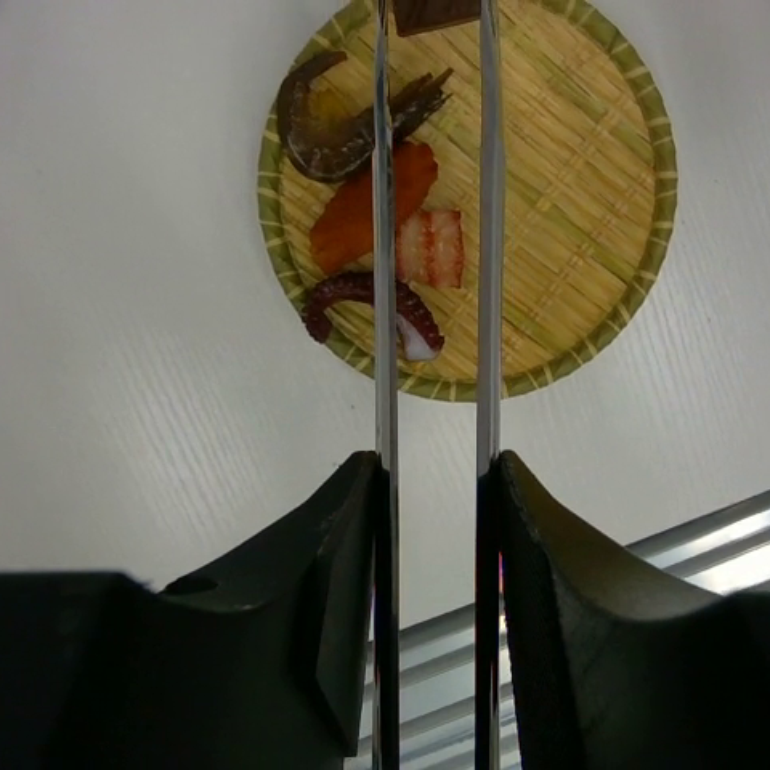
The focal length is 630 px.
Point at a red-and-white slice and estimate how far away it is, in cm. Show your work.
Position in the image: (430, 241)
Edges: (430, 212), (430, 284)
Apparent size = 284 - 212 = 72 px
Actual size: about 3.1 cm
Depth = focal length * actual size / apparent size = 630 * 3.1 / 72 = 27.1 cm
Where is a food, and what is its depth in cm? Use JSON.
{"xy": [328, 148], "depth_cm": 25.6}
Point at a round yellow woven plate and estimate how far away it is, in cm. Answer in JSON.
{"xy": [587, 127], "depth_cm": 26.9}
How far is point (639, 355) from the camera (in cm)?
30.5
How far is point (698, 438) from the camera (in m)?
0.32
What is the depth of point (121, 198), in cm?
27.9
